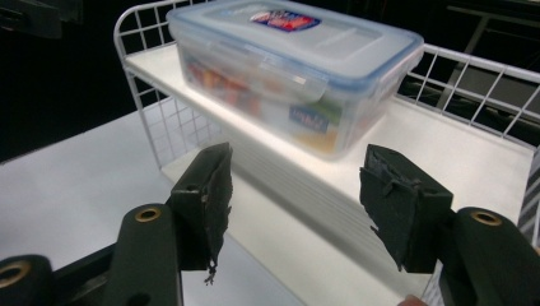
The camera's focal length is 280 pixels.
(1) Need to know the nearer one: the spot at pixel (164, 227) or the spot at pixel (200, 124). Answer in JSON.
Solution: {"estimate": "spot at pixel (164, 227)"}
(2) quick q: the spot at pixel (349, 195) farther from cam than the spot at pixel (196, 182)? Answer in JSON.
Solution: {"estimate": true}
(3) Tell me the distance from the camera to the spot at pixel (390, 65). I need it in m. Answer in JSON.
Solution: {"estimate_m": 0.191}
